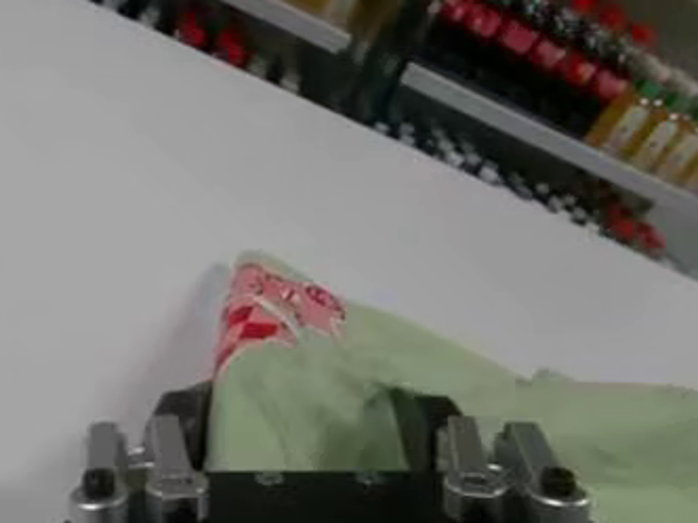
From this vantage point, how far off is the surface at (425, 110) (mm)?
1562mm.
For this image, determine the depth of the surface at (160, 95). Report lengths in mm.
424mm.
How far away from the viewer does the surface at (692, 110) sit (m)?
1.430m.
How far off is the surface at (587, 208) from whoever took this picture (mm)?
1614mm.
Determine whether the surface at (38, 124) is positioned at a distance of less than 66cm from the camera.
Yes.
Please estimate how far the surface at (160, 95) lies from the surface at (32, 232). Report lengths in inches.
7.2in.
